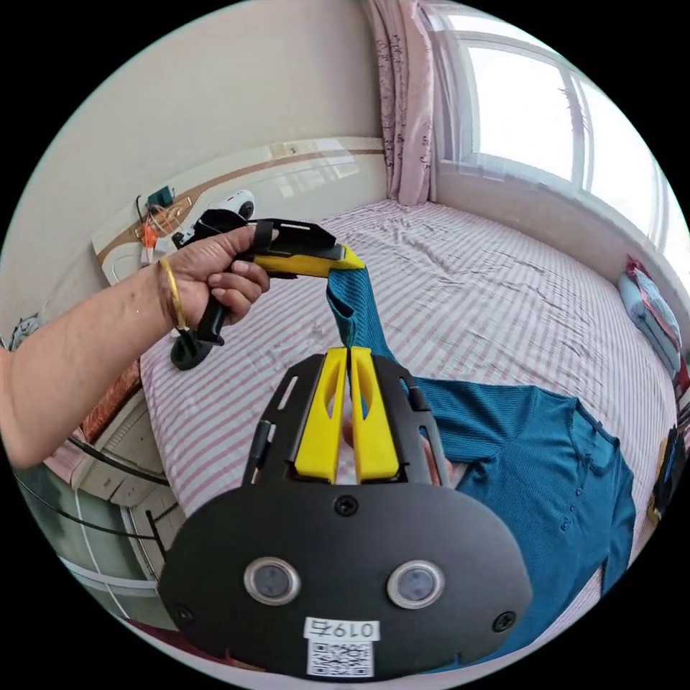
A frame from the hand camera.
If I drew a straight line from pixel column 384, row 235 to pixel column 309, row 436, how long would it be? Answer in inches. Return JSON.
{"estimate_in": 40.7}

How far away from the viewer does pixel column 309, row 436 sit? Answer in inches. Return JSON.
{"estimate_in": 2.7}

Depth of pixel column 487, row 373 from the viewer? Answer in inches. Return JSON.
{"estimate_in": 15.7}

